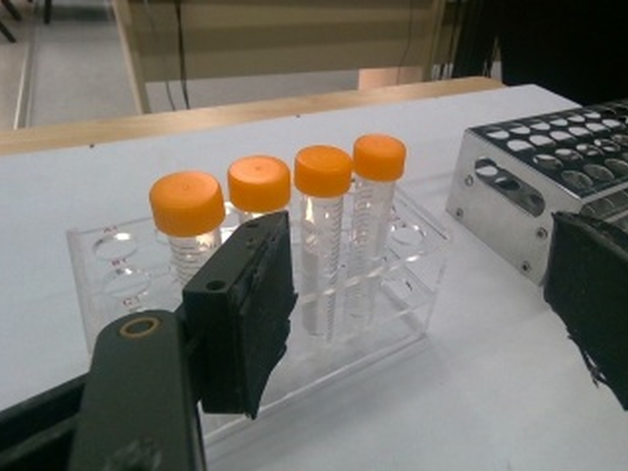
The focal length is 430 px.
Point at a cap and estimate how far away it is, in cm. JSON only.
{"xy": [260, 171], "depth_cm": 14.1}
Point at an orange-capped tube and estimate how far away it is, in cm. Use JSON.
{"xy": [185, 195], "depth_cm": 12.7}
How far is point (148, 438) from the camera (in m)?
0.046
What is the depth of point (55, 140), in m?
0.415
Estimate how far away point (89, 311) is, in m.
0.150
